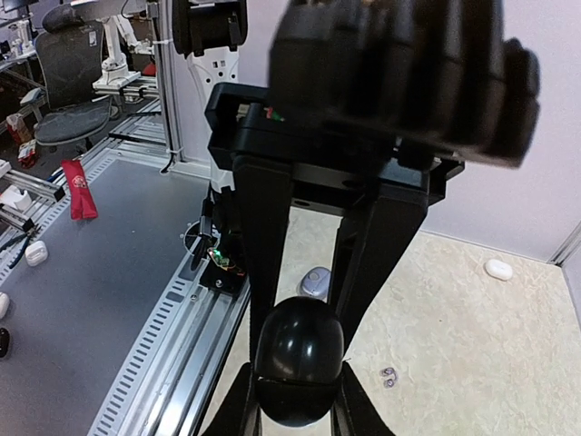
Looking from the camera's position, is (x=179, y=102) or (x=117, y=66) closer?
(x=179, y=102)

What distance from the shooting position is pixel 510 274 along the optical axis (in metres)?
0.53

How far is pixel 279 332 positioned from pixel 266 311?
3.4 cm

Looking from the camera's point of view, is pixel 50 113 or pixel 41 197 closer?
pixel 41 197

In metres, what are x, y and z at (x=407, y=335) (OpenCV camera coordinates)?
(0.182, 0.188, 0.443)

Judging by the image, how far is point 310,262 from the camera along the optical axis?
534 mm

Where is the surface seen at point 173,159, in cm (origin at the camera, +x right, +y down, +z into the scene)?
(-28.6, -13.8, 70.7)

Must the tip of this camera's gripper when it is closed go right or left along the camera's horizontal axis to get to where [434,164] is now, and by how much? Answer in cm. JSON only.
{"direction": "right", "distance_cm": 5.8}

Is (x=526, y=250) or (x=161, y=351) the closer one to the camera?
(x=161, y=351)

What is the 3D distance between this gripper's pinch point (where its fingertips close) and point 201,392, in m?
0.34

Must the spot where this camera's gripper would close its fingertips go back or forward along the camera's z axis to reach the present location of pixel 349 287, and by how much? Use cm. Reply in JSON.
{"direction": "forward", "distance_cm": 1.8}

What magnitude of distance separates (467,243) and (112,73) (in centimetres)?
129.6

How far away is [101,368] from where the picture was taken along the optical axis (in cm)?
35.1

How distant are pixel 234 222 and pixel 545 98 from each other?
0.59 metres

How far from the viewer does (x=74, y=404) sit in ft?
0.99

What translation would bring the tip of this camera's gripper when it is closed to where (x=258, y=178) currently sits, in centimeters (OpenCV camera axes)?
(-1.3, -6.5, 1.0)

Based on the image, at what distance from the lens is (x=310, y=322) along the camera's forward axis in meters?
0.08

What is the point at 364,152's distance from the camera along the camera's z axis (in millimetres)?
105

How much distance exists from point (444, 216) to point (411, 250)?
14.1 cm

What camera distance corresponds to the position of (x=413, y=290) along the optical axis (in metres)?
0.51

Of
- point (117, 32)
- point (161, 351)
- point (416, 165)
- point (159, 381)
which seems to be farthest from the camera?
point (117, 32)

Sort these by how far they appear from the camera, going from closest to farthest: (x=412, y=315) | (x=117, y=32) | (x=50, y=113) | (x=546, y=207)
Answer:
(x=412, y=315)
(x=546, y=207)
(x=117, y=32)
(x=50, y=113)

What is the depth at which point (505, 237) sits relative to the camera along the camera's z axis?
24.64 inches

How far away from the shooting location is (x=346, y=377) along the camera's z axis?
79mm

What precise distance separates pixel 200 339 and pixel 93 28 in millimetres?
2136

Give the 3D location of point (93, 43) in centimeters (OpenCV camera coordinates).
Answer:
(-132.8, -115.7, 154.7)

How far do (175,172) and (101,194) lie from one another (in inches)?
7.27
